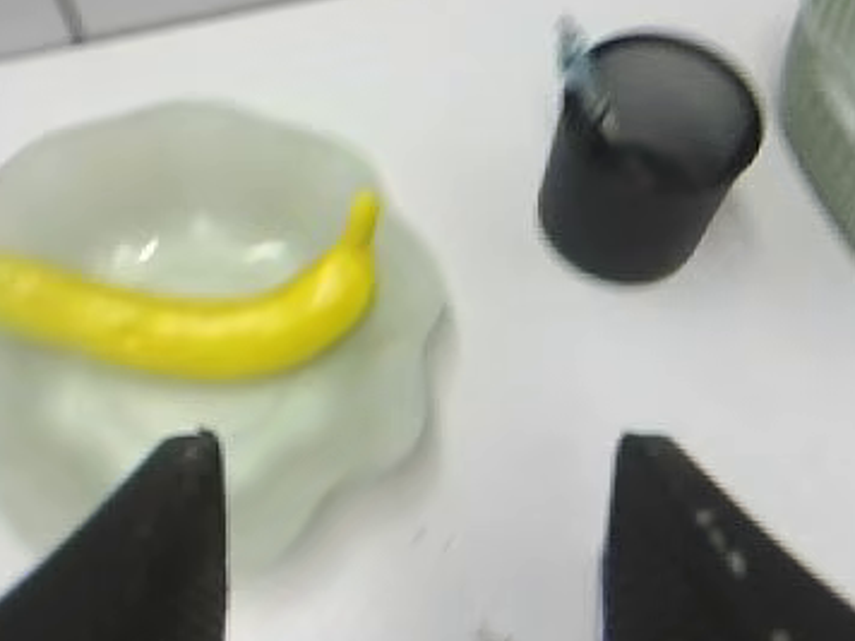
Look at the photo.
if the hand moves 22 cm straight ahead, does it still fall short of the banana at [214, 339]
Yes.
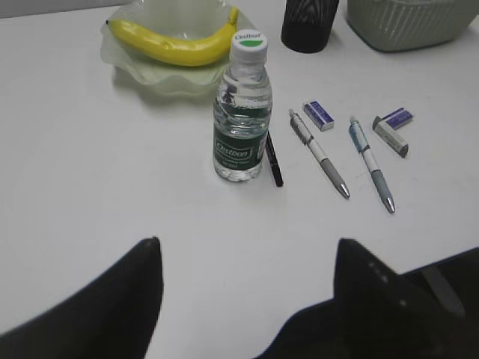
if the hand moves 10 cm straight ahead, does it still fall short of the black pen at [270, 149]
Yes.
